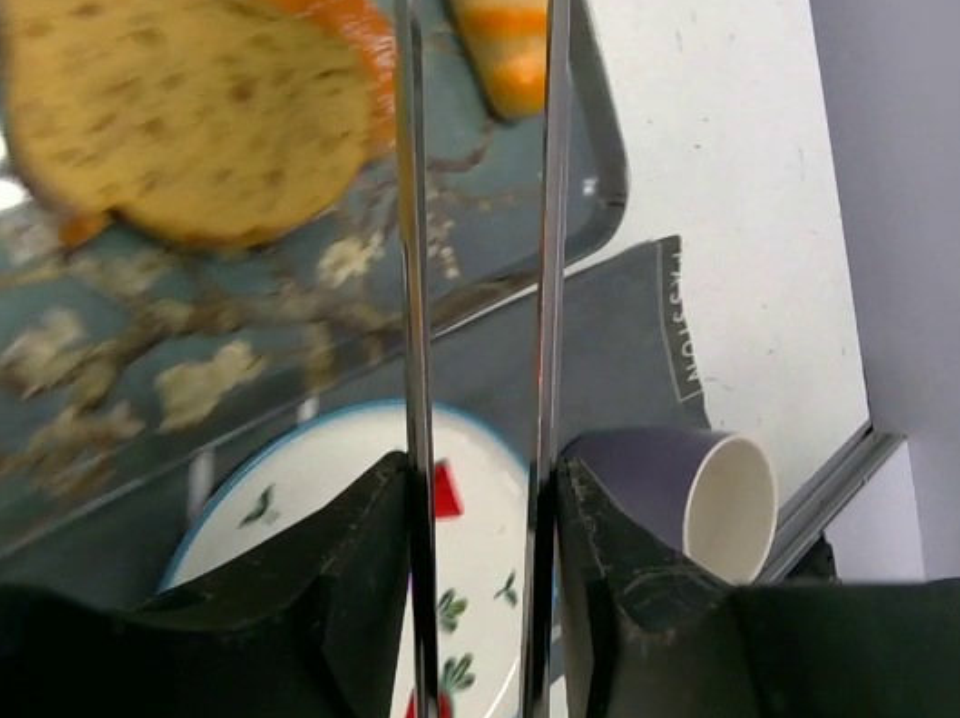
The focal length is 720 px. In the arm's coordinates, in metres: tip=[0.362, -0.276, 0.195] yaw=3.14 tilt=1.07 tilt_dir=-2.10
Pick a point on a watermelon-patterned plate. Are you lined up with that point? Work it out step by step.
Watermelon-patterned plate: at (311, 465)
Where the gripper would land if it went straight down: (199, 425)
Error right in the picture ≈ 0.043 m
Error up in the picture ≈ -0.019 m
Picture right, in the arm's axes = (cos(yaw), sin(yaw)) = (cos(3.14), sin(3.14)) = (-1.000, 0.002)
Picture up, in the arm's axes = (-sin(yaw), cos(yaw)) = (-0.002, -1.000)
Move = error right × picture right + error up × picture up = 0.043 × (-1.000, 0.002) + (-0.019) × (-0.002, -1.000) = (-0.043, 0.019) m
Goal = tip + move = (0.362, -0.276) + (-0.043, 0.019) = (0.319, -0.257) m
Distance to move = √((-0.043)² + 0.019²) = 0.047 m
Lined up (within 0.02 m)? 0.047 ≥ 0.02, so no
